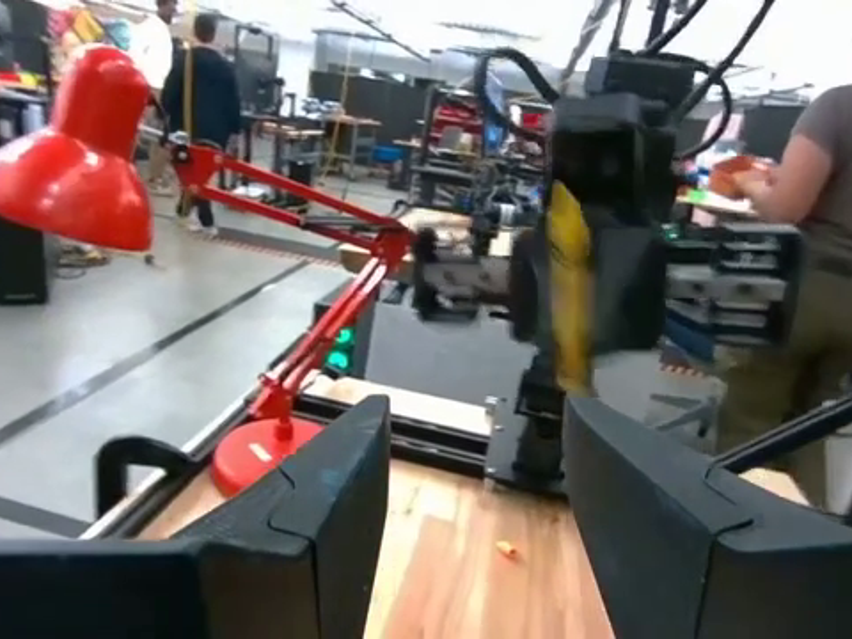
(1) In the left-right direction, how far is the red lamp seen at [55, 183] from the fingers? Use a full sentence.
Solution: I need to move sideways to line up with the red lamp seen at [55, 183], and the move is 26.8 cm left.
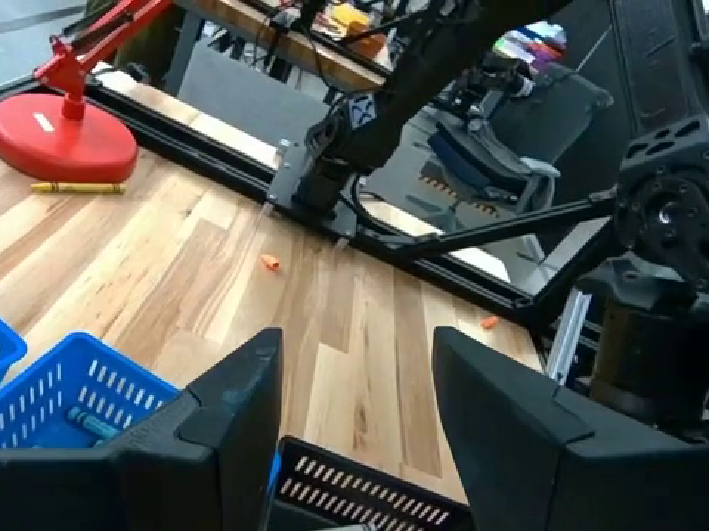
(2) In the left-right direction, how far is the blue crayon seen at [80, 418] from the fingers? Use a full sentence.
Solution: I need to move sideways to line up with the blue crayon seen at [80, 418], and the move is 16.6 cm left.
